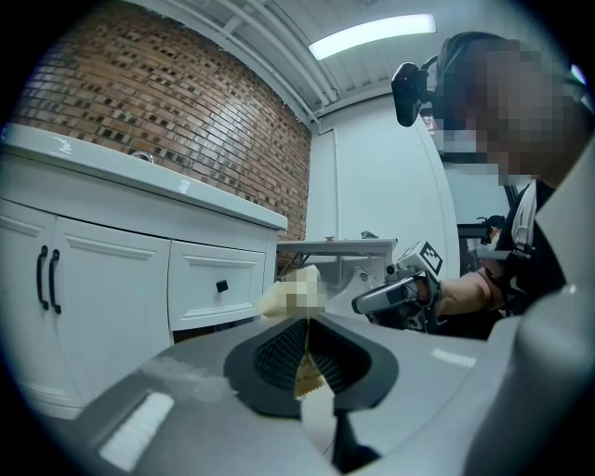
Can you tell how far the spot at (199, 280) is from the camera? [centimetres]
around 31.5 centimetres
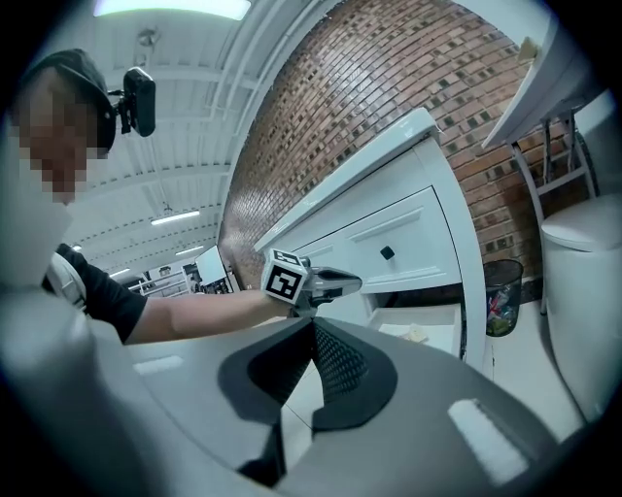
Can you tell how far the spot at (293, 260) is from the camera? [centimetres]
around 27.3 centimetres
